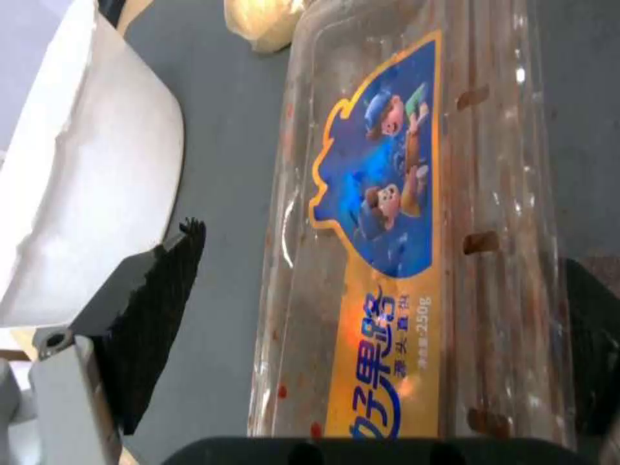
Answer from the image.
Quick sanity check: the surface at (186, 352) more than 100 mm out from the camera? Yep.
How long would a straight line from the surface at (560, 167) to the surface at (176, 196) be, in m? Somewhere around 0.25 m.
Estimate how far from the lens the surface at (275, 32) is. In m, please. 0.21 m, roughly.
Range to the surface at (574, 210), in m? Close to 0.11 m.
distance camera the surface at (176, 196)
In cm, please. Looks like 27 cm.
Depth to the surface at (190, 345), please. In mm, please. 215 mm.
